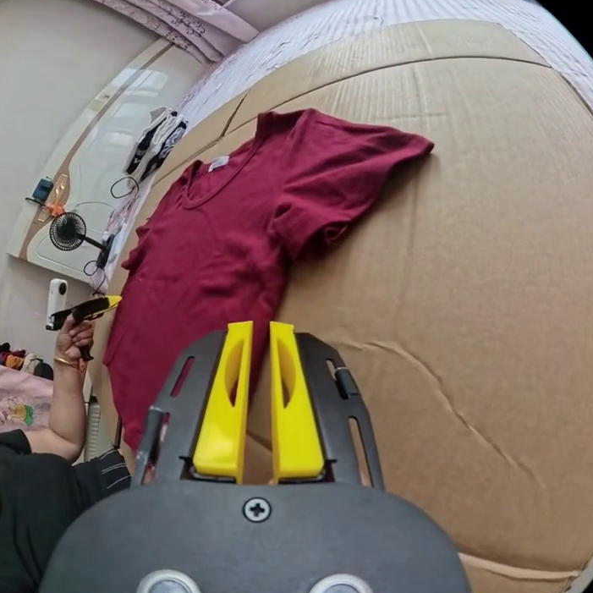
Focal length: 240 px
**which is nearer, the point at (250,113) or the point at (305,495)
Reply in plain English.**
I'd say the point at (305,495).

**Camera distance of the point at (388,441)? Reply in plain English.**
Looks like 11.0cm.

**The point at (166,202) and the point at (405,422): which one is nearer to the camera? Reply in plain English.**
Should be the point at (405,422).

